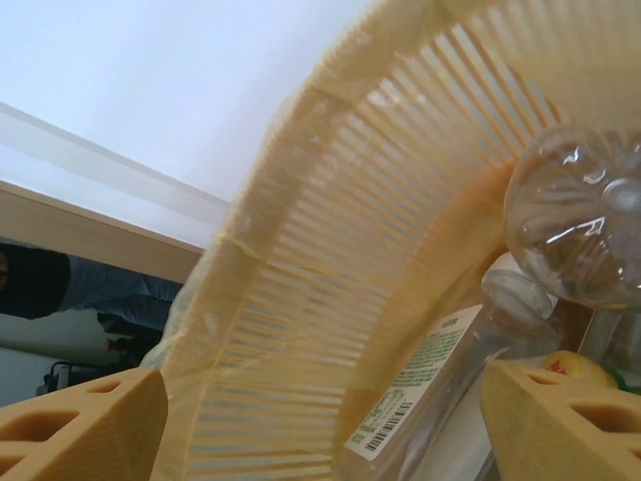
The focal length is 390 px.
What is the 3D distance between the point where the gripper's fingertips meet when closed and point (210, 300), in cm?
7.3

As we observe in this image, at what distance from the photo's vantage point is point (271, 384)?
17.7cm

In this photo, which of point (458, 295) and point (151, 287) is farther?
point (151, 287)

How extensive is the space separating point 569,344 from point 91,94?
353mm

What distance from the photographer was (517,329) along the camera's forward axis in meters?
0.205

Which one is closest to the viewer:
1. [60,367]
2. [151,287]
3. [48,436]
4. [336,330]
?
[48,436]

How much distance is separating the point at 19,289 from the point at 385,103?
1.741 meters

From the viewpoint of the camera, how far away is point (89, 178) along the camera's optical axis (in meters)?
0.329

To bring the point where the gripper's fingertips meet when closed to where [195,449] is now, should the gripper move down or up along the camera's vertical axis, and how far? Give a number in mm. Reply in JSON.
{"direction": "down", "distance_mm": 51}

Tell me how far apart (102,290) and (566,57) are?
1897mm

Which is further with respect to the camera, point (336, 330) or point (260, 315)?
point (336, 330)

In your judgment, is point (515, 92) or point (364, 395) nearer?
point (515, 92)

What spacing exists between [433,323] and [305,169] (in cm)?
13.4

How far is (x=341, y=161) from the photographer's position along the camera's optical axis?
0.157 m

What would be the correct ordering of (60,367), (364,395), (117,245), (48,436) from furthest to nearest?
(60,367)
(117,245)
(364,395)
(48,436)

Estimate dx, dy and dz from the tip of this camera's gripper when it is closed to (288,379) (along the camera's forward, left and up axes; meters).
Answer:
(0.089, 0.014, -0.032)

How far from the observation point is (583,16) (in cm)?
11.0

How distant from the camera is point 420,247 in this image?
8.00 inches

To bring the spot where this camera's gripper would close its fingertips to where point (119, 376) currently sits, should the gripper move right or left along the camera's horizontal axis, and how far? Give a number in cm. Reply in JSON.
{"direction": "left", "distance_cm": 4.4}

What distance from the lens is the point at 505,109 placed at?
0.153 metres

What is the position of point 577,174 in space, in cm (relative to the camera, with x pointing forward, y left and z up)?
(11.6, -7.8, 1.9)

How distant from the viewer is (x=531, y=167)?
0.121 m

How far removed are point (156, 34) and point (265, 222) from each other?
0.690 ft

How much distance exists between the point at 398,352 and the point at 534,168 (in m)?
0.138

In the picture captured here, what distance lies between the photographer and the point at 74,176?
1.061ft

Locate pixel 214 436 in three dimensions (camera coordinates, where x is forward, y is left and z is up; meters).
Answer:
(0.162, 0.042, -0.083)

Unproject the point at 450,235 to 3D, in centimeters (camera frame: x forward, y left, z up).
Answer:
(21.1, -7.2, 0.1)
